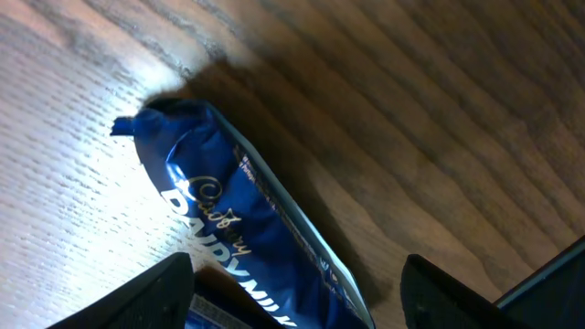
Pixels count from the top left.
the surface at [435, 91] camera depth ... 11 cm.
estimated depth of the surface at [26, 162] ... 11 cm.
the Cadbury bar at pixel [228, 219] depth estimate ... 9 cm.
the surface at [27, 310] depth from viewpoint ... 15 cm.
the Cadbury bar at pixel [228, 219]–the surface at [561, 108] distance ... 13 cm.
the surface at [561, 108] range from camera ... 11 cm.
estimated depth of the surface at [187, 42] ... 10 cm.
